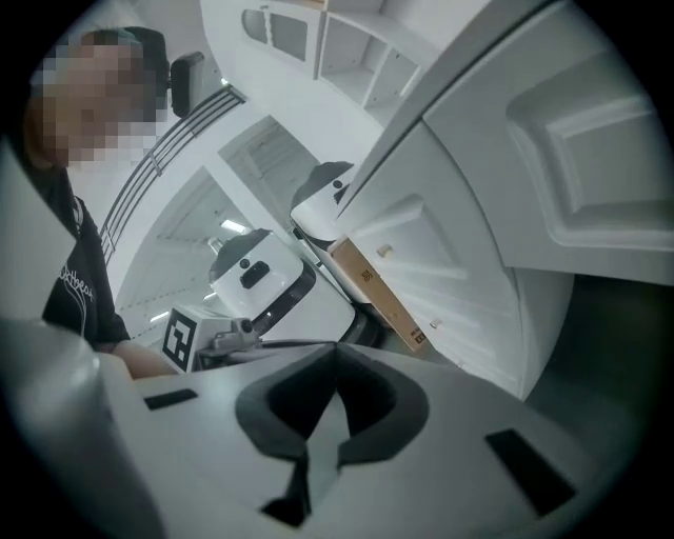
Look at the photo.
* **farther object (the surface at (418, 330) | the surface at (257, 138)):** The surface at (257, 138).
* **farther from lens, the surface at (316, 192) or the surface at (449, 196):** The surface at (316, 192).
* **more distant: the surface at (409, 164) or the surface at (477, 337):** The surface at (477, 337).
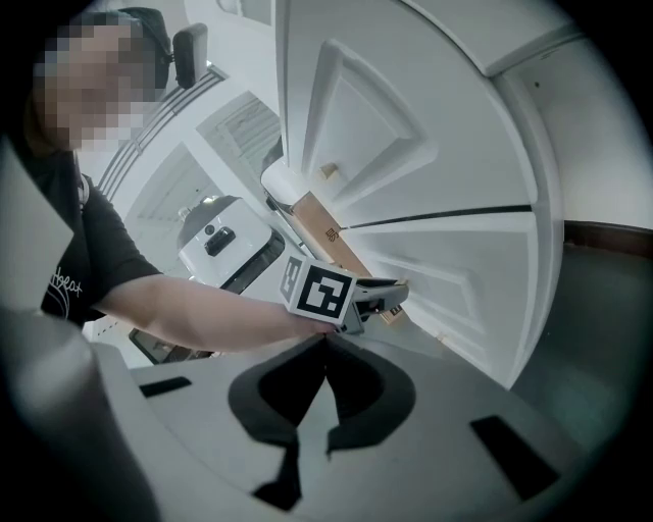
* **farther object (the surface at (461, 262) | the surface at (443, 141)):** The surface at (461, 262).
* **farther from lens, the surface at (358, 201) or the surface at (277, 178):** The surface at (277, 178).
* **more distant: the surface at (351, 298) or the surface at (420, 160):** The surface at (351, 298).
